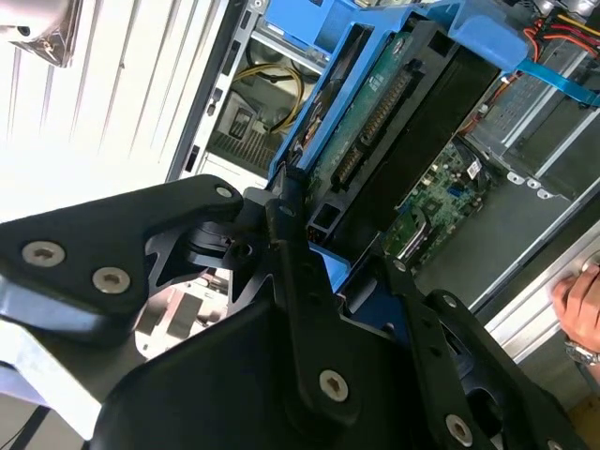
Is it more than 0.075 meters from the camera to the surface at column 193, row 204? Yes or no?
Yes
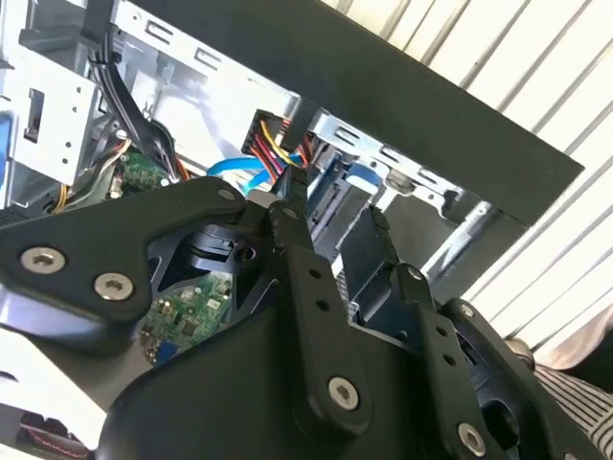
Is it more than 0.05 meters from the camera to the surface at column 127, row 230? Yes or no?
Yes
